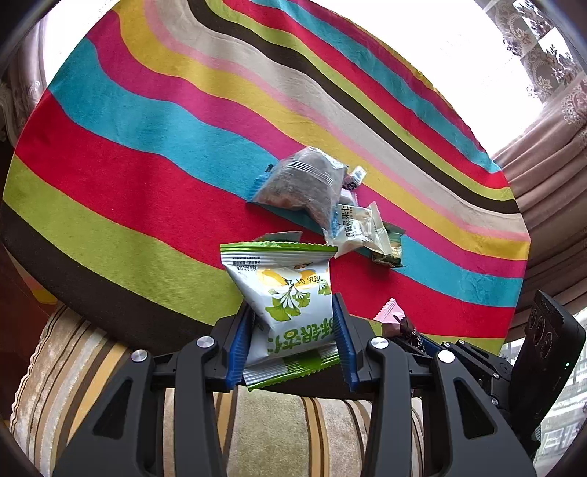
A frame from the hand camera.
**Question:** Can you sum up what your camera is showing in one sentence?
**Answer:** My gripper is holding a white and green packet in front of a round surface with colourful stripes, where several other small packets are lying.

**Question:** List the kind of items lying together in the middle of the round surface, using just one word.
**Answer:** Packets

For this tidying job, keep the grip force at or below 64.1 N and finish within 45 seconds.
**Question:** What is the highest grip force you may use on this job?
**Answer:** The highest grip force I may use is 64.1 N.

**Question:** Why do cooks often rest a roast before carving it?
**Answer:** To help it keep its juices

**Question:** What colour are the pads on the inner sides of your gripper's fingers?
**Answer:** The pads are blue.

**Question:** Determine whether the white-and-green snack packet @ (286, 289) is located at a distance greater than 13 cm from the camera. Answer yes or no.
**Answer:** No

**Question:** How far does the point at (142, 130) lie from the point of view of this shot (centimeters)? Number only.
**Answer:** 16

